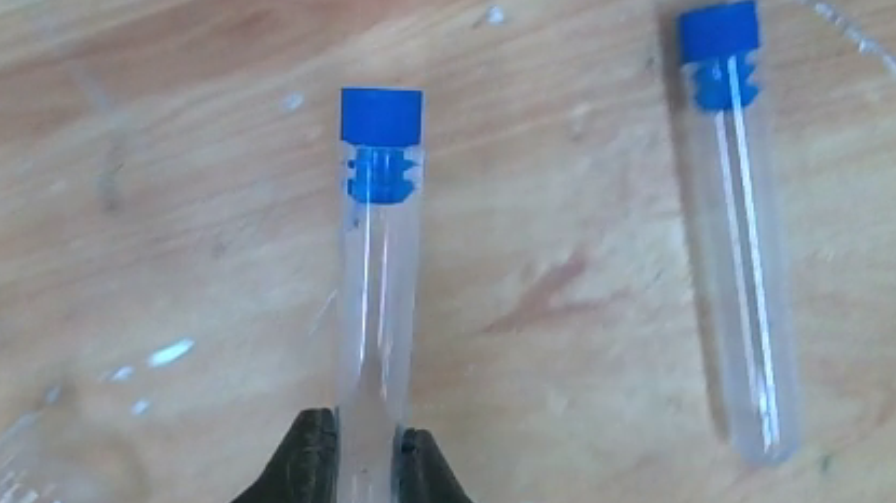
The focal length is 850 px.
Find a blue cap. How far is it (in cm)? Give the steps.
Pixel: (717, 31)
Opposite edges: (678, 38), (759, 24)
Apparent size = √((759 − 678)² + (38 − 24)²) = 82 px
Physical size ≈ 1.3 cm
Distance = focal length × physical size / apparent size = 850 × 1.3 / 82 = 13.5 cm
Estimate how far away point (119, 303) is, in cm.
16.6
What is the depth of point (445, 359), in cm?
16.5
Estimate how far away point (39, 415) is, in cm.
17.3
